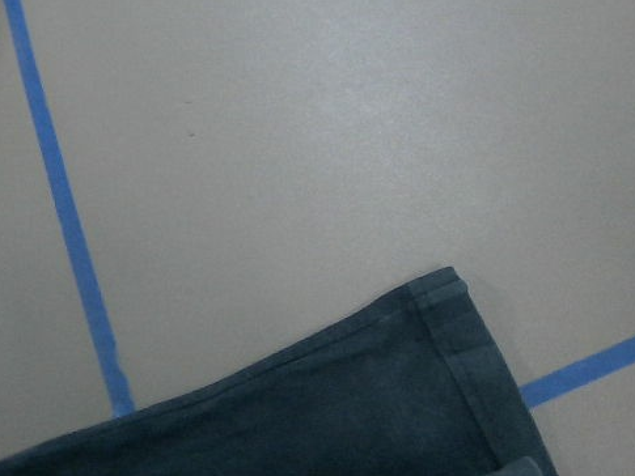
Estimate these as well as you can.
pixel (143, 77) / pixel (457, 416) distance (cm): 24.2
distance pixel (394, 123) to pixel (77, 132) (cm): 17.1
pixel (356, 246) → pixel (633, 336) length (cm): 12.8
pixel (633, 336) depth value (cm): 26.9
